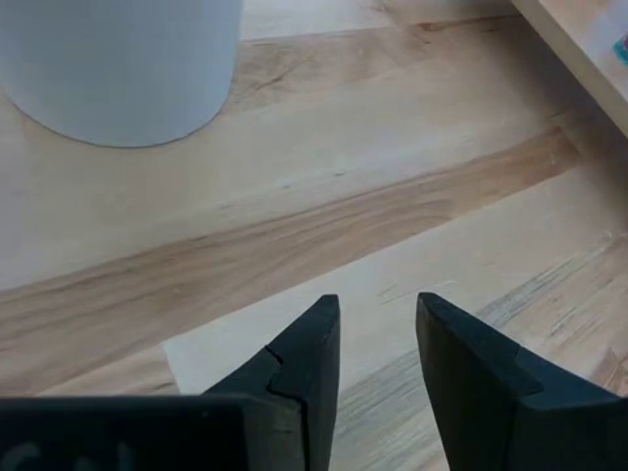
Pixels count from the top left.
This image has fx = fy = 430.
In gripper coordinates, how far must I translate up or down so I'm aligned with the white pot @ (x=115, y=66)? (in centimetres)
up: 6.1 centimetres
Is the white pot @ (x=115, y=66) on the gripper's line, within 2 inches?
no
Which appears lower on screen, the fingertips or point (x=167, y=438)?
point (x=167, y=438)
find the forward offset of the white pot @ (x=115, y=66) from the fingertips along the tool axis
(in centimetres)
4.4 centimetres
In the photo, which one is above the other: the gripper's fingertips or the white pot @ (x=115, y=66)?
the white pot @ (x=115, y=66)
